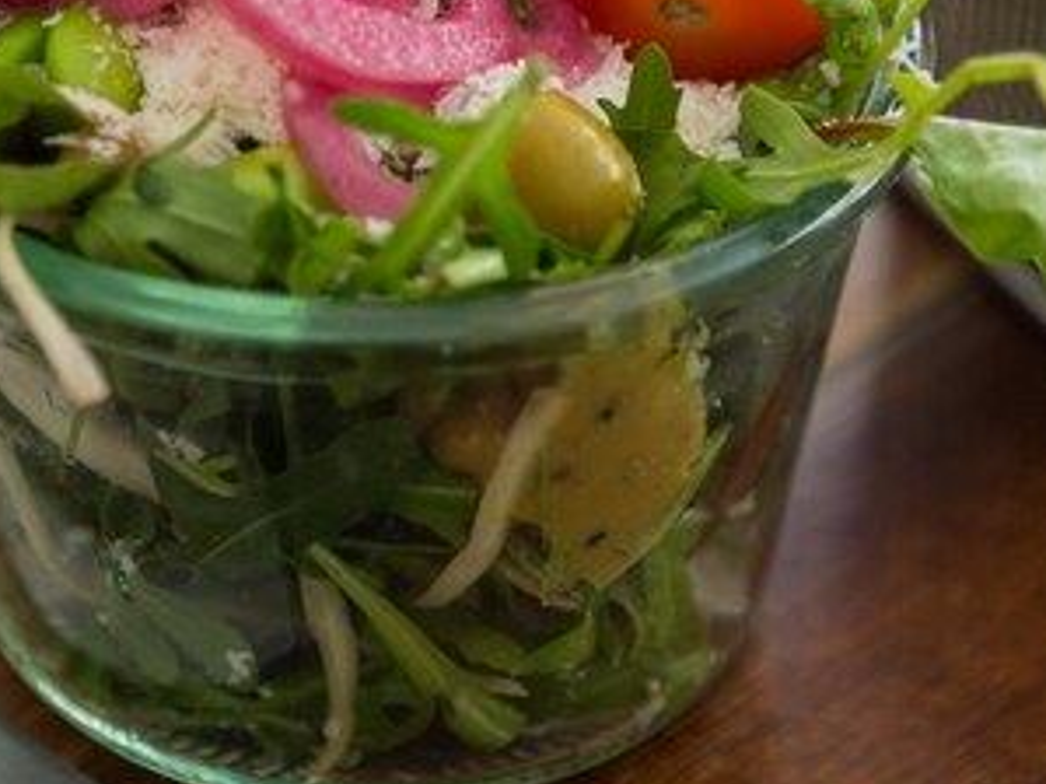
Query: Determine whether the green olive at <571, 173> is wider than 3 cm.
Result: no
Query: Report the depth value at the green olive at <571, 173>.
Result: 42.2 cm
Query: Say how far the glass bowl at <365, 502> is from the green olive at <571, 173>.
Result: 3.9 cm
